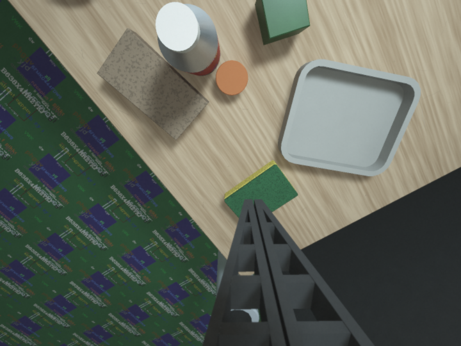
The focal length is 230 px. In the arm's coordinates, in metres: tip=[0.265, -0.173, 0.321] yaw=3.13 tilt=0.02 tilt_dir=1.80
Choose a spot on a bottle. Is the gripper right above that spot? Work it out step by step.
Bottle: pixel (186, 36)
Where the gripper would land: (234, 118)
Offset right in the image ≈ -0.040 m
Offset up in the image ≈ 0.079 m
Image right, in the arm's axes = (cos(yaw), sin(yaw)) = (cos(3.13), sin(3.13)) = (-1.000, 0.012)
Image up, in the arm's axes = (-sin(yaw), cos(yaw)) = (-0.012, -1.000)
Move = offset right × image right + offset up × image up = -0.040 × (-1.000, 0.012) + 0.079 × (-0.012, -1.000) = (0.039, -0.079) m
New position = tip + move = (0.265, -0.173) + (0.039, -0.079) = (0.304, -0.252) m
Length of the move = √(0.039² + (-0.079)²) = 0.088 m
Lined up (within 0.02 m)? 0.088 ≥ 0.02, so no
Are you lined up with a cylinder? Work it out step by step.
Cylinder: pixel (232, 77)
Where the gripper would land: (234, 118)
Offset right in the image ≈ -0.004 m
Offset up in the image ≈ 0.054 m
Image right, in the arm's axes = (cos(yaw), sin(yaw)) = (cos(3.13), sin(3.13)) = (-1.000, 0.012)
Image up, in the arm's axes = (-sin(yaw), cos(yaw)) = (-0.012, -1.000)
Move = offset right × image right + offset up × image up = -0.004 × (-1.000, 0.012) + 0.054 × (-0.012, -1.000) = (0.003, -0.054) m
New position = tip + move = (0.265, -0.173) + (0.003, -0.054) = (0.268, -0.227) m
Length of the move = √(0.003² + (-0.054)²) = 0.054 m
Lined up (within 0.02 m)? 0.054 ≥ 0.02, so no
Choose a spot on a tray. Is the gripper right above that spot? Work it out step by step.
Tray: pixel (346, 117)
Where the gripper would land: (234, 118)
Offset right in the image ≈ 0.166 m
Offset up in the image ≈ 0.000 m
Image right, in the arm's axes = (cos(yaw), sin(yaw)) = (cos(3.13), sin(3.13)) = (-1.000, 0.012)
Image up, in the arm's axes = (-sin(yaw), cos(yaw)) = (-0.012, -1.000)
Move = offset right × image right + offset up × image up = 0.166 × (-1.000, 0.012) + 0.000 × (-0.012, -1.000) = (-0.166, 0.002) m
New position = tip + move = (0.265, -0.173) + (-0.166, 0.002) = (0.099, -0.171) m
Length of the move = √((-0.166)² + 0.002²) = 0.166 m
Lined up (within 0.02 m)? 0.166 ≥ 0.02, so no
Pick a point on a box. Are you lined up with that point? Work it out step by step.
Box: pixel (152, 84)
Where the gripper would land: (234, 118)
Offset right in the image ≈ -0.107 m
Offset up in the image ≈ 0.047 m
Image right, in the arm's axes = (cos(yaw), sin(yaw)) = (cos(3.13), sin(3.13)) = (-1.000, 0.012)
Image up, in the arm's axes = (-sin(yaw), cos(yaw)) = (-0.012, -1.000)
Move = offset right × image right + offset up × image up = -0.107 × (-1.000, 0.012) + 0.047 × (-0.012, -1.000) = (0.106, -0.048) m
New position = tip + move = (0.265, -0.173) + (0.106, -0.048) = (0.371, -0.221) m
Length of the move = √(0.106² + (-0.048)²) = 0.116 m
Lined up (within 0.02 m)? 0.116 ≥ 0.02, so no
